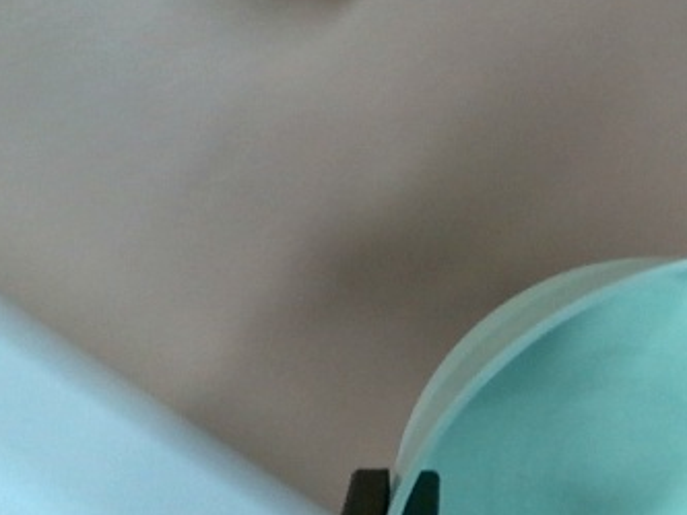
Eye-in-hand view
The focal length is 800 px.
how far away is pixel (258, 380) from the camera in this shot 32.8 centimetres
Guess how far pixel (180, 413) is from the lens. 33.0 centimetres
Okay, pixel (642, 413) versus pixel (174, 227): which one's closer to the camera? Pixel (642, 413)
